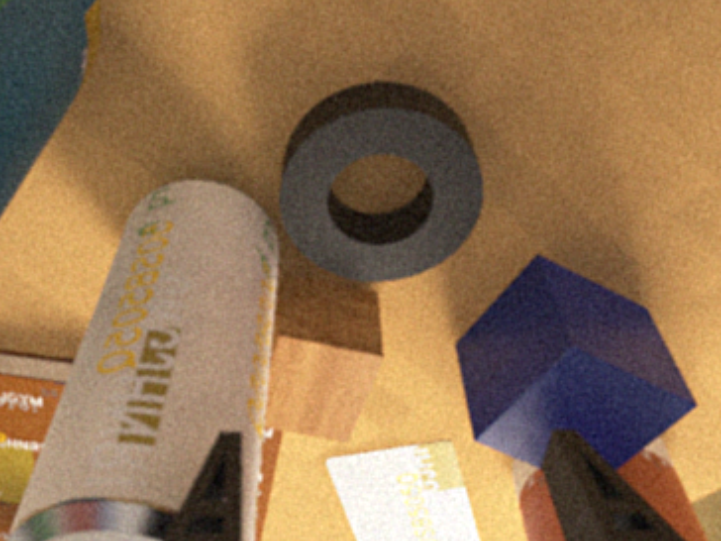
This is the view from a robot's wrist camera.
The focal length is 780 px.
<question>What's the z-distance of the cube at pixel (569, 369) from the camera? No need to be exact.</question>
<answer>24 cm.</answer>
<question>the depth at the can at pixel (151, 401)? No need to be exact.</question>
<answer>17 cm.</answer>
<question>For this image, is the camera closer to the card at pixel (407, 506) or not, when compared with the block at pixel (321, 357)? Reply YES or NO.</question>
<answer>NO.</answer>
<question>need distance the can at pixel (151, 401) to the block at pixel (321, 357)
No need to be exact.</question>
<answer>9 cm.</answer>
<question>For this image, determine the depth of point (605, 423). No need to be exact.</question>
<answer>26 cm.</answer>
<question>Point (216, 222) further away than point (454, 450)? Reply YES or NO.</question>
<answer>NO.</answer>
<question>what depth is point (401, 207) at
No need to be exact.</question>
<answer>26 cm.</answer>
